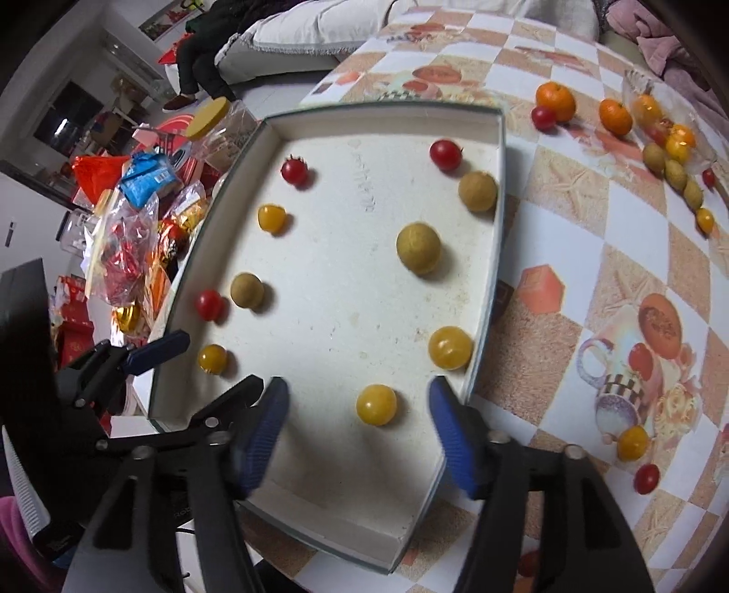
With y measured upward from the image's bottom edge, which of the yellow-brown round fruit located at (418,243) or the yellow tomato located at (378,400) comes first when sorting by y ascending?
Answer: The yellow tomato.
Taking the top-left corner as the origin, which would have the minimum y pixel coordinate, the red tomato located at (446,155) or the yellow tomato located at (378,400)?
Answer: The red tomato.
